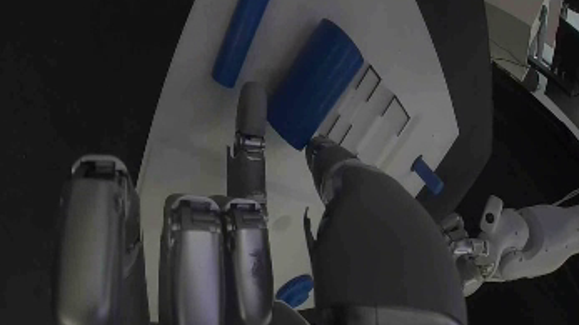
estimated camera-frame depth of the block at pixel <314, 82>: 12.0 centimeters
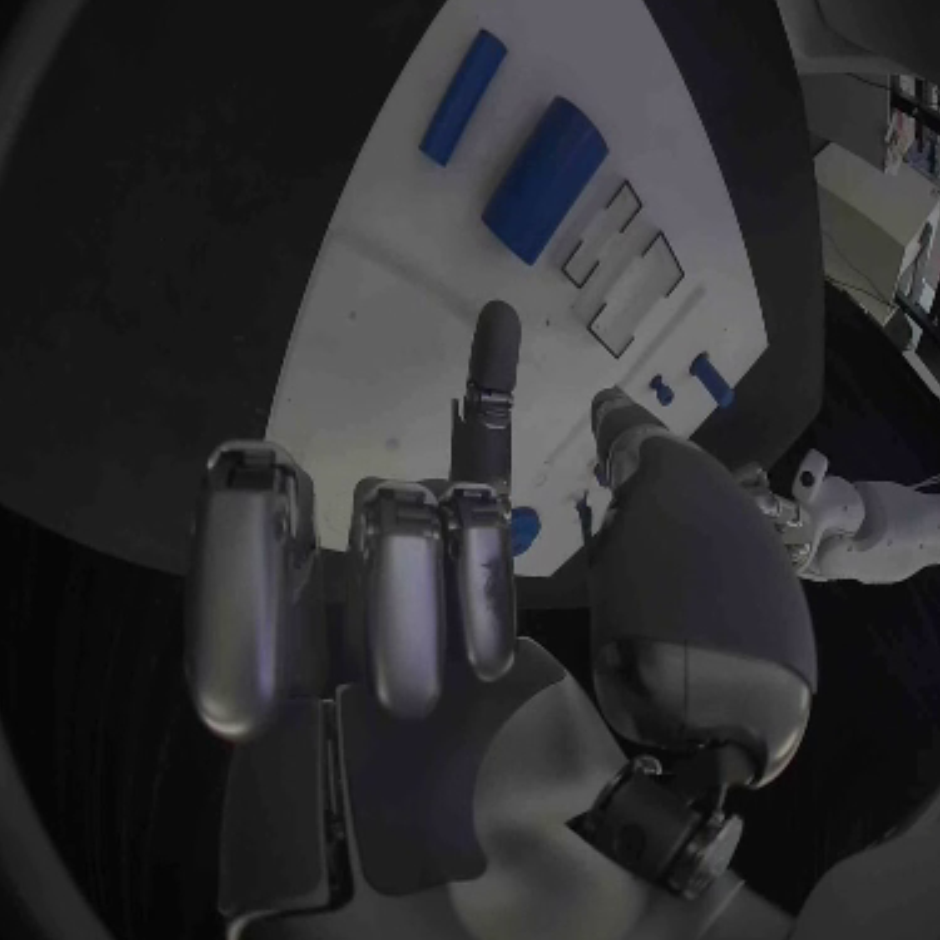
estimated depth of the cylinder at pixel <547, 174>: 12.9 centimeters
